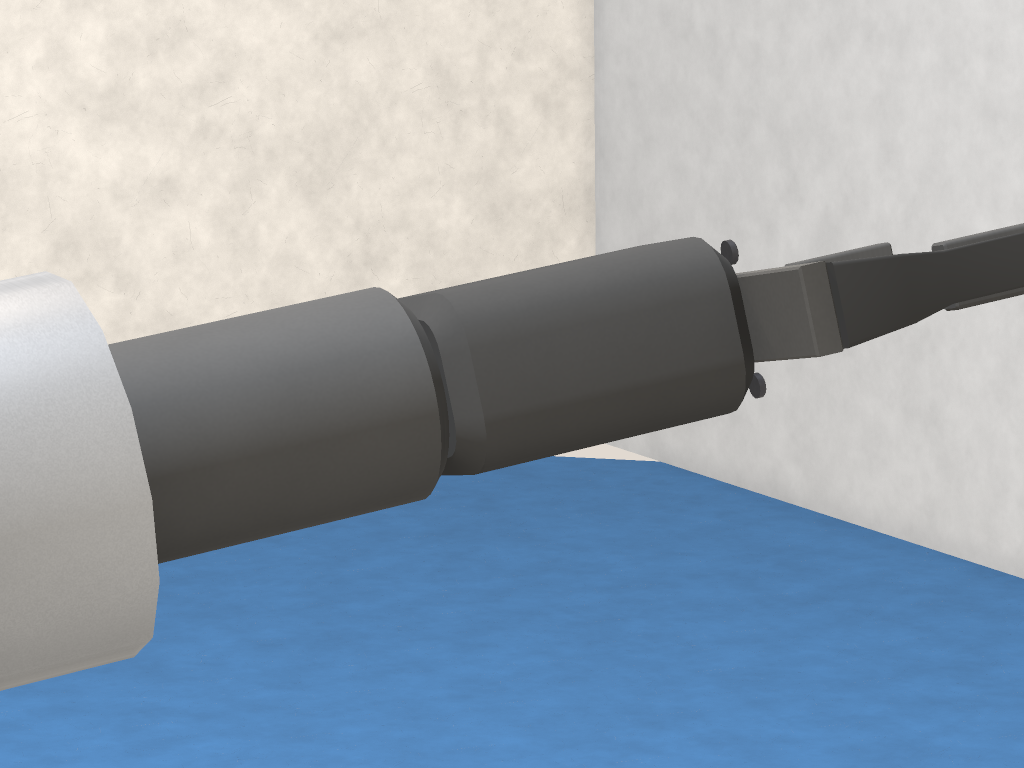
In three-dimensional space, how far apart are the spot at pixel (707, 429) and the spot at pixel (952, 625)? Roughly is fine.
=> 0.9 m
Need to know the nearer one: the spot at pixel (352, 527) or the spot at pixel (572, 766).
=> The spot at pixel (572, 766)
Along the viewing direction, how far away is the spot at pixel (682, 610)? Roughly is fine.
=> 4.2 m
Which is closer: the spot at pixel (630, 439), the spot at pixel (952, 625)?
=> The spot at pixel (952, 625)
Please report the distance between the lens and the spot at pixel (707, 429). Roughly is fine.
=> 5.0 m
